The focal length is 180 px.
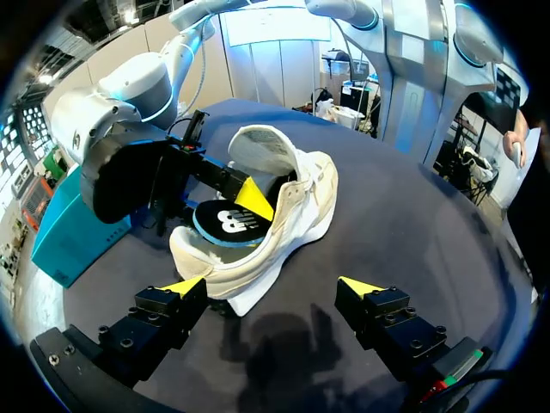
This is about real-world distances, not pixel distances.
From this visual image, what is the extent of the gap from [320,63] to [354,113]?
3.927 feet

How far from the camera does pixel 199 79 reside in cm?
150.2

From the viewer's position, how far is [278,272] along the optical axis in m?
0.21

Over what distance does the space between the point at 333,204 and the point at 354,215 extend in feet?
0.16

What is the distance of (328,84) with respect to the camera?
7.638 feet

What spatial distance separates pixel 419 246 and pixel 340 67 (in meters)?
3.01

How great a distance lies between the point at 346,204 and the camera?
0.29 m

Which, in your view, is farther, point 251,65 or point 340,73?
point 340,73

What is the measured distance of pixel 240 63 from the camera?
158.7 centimetres

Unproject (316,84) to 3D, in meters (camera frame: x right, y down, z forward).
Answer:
(0.719, -2.085, 2.418)

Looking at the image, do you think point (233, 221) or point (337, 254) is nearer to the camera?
point (233, 221)

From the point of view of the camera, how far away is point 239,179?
0.461 ft

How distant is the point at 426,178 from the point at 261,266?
1.434ft

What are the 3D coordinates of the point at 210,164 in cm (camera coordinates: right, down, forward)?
(-5.2, -3.9, 14.3)

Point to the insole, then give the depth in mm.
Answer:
[228,225], 151 mm

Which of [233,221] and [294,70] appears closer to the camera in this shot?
[233,221]

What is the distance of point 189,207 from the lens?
16.1 cm

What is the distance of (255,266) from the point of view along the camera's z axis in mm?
158
